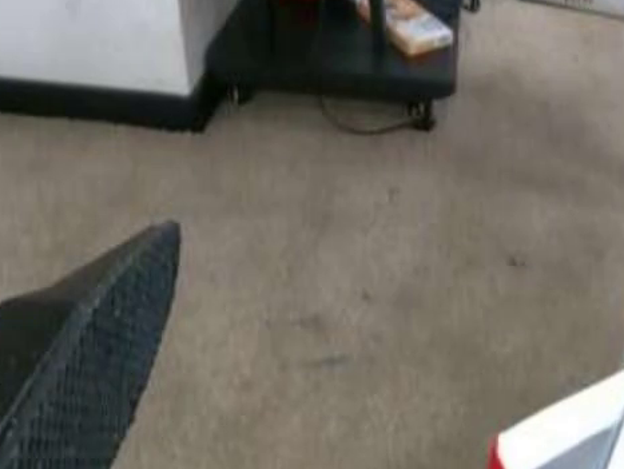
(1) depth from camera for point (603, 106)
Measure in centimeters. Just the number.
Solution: 112.9
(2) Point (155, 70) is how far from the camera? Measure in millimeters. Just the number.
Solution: 1062
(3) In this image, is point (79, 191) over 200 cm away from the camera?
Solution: no
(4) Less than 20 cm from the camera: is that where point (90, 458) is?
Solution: yes
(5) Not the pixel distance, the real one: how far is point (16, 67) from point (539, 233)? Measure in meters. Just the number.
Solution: 0.848
